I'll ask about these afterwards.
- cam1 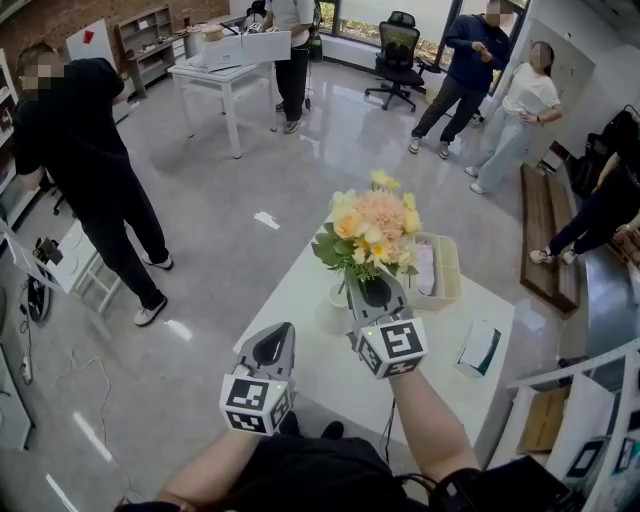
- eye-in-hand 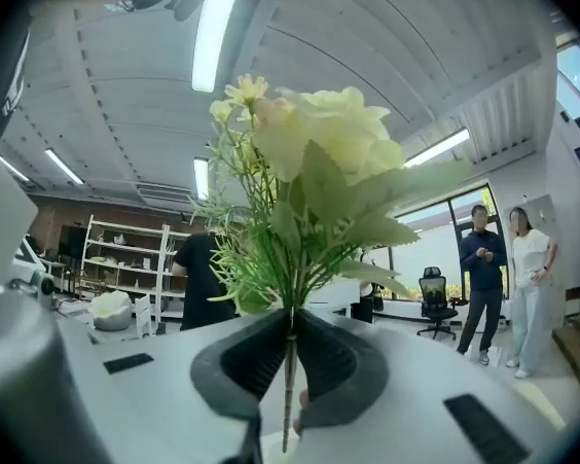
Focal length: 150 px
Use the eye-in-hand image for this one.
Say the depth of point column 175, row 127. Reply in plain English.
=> In camera coordinates, point column 175, row 127 has a depth of 1.55m.
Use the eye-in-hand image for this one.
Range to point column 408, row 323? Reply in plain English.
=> The distance from the camera to point column 408, row 323 comes out to 2.37m.
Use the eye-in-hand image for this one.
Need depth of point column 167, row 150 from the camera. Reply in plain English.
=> Point column 167, row 150 lies at roughly 1.93m from the camera.
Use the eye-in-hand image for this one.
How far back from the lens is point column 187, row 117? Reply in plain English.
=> The z-distance from the camera to point column 187, row 117 is 1.46m.
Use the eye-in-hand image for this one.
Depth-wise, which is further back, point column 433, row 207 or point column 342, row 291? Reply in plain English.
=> Of the pair point column 433, row 207 and point column 342, row 291, the one farther out is point column 433, row 207.
